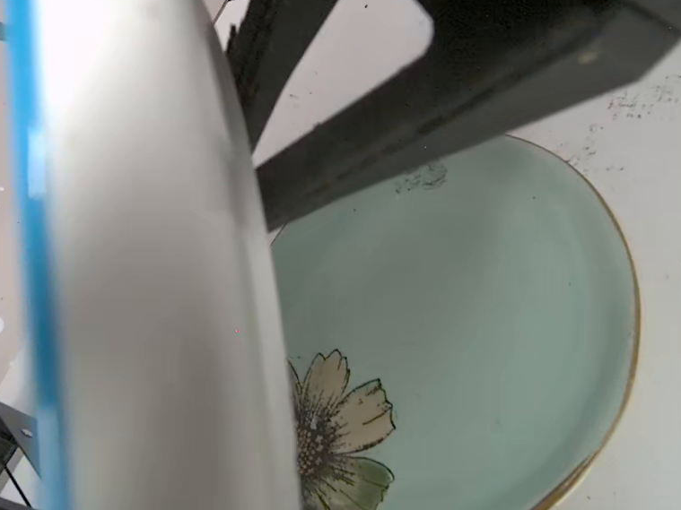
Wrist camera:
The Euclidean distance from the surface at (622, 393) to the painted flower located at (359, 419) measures 4.5 inches.
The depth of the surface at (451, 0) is 3.1 inches.
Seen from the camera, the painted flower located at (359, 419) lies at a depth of 11.8 inches.
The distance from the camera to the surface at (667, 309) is 10.8 inches.
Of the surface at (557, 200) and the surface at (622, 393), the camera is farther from the surface at (557, 200).
